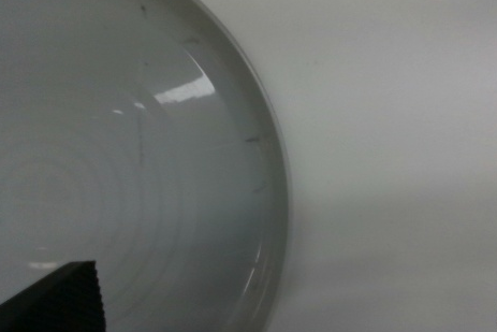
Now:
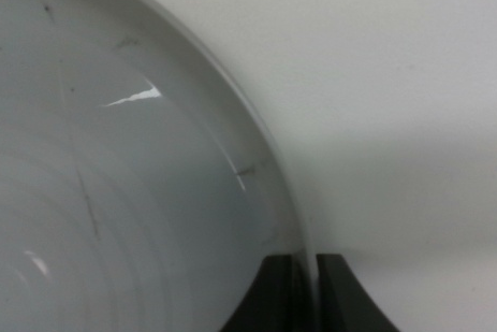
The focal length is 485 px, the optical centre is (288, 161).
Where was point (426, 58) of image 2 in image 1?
[338, 58]
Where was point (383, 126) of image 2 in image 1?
[308, 104]
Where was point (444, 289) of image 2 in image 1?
[351, 222]
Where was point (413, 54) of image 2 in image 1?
[329, 55]
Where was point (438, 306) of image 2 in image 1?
[346, 235]
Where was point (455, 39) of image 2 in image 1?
[358, 45]
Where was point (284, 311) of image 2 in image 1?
on the gripper
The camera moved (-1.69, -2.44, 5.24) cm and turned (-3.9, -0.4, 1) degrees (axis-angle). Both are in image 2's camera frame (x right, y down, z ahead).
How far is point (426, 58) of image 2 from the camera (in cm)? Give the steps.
Same point in image 1: (338, 58)
Lens distortion: small
With the camera's turn undone = (338, 58) rotated by (3.9, 0.4, -1) degrees = (340, 22)
Shift in x = 340 - 426 = -86 px
Pixels from centre = 340 - 288 = 52 px
Depth = (focal length * move right - pixels from centre * move ahead) / shift = (485 * (-1.69) - 52 * 5.24) / (-86) = (-819.65 - 272.48) / (-86) = -1092.13 / (-86) = 12.7 cm
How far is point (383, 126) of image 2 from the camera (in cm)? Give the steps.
Same point in image 1: (308, 104)
Lens distortion: small
With the camera's turn undone = (308, 104) rotated by (3.9, 0.4, -1) degrees = (310, 70)
Shift in x = 310 - 383 = -73 px
Pixels from centre = 310 - 288 = 22 px
Depth = (focal length * move right - pixels from centre * move ahead) / shift = (485 * (-1.69) - 22 * 5.24) / (-73) = (-819.65 - 115.28) / (-73) = -934.93 / (-73) = 12.8 cm
